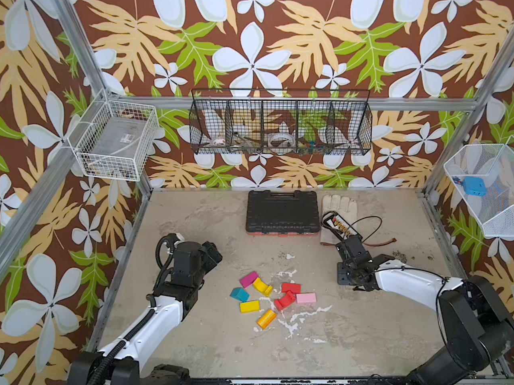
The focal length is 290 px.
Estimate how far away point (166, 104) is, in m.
0.920
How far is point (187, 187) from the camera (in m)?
1.268
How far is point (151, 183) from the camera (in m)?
1.238
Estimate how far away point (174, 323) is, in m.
0.587
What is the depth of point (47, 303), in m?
0.709
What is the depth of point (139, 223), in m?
1.157
